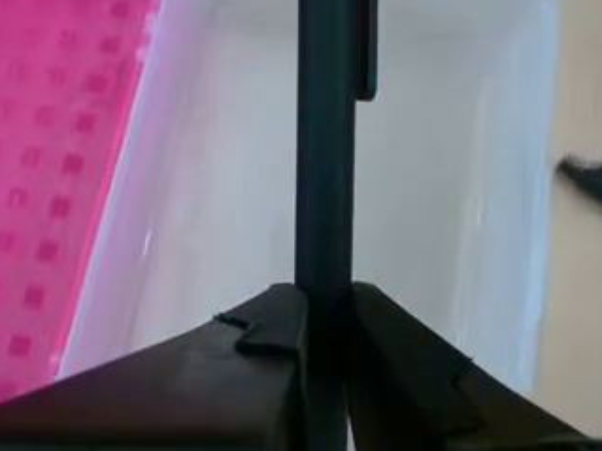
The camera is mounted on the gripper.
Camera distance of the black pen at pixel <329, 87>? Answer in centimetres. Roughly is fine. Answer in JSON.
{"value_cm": 10}

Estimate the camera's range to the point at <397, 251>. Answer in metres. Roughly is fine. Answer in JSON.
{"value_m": 0.22}

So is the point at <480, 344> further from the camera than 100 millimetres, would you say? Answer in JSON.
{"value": true}

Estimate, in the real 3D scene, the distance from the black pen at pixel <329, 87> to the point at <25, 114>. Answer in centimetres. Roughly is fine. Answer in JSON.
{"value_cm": 17}

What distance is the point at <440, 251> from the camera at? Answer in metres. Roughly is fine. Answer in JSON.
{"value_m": 0.22}

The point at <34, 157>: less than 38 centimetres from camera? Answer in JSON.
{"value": true}

